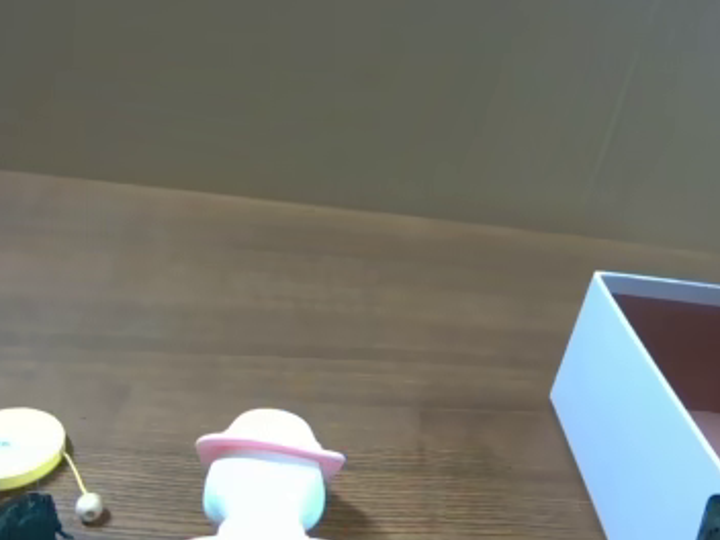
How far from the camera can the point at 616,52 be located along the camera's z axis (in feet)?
1.842

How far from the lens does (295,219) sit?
588 millimetres

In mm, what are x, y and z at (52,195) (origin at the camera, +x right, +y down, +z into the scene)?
(-259, -62, 568)

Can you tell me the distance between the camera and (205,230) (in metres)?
0.549

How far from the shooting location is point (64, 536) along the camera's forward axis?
282 millimetres

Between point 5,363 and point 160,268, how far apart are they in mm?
134

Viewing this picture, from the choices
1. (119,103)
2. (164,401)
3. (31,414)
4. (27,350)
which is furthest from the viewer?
(119,103)

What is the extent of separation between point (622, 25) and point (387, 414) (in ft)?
1.282

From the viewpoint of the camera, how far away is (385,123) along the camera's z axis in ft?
1.926

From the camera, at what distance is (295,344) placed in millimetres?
425

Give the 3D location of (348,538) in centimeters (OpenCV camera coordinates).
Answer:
(-0.5, 12.3, 29.8)

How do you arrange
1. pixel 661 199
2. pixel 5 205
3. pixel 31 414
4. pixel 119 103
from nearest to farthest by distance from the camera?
pixel 31 414, pixel 5 205, pixel 119 103, pixel 661 199

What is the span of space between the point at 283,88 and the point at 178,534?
15.37 inches

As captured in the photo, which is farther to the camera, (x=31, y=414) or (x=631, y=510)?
(x=31, y=414)

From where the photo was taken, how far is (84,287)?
45.3cm

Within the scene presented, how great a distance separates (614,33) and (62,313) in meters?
0.478

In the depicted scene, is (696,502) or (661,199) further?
(661,199)

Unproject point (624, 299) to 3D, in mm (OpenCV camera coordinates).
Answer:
(151, 17, 374)

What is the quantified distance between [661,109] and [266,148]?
35.3 centimetres

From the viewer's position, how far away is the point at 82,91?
0.568 metres

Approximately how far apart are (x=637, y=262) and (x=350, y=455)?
0.386 metres

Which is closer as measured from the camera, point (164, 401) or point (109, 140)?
point (164, 401)

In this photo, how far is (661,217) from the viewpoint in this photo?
63.8 cm
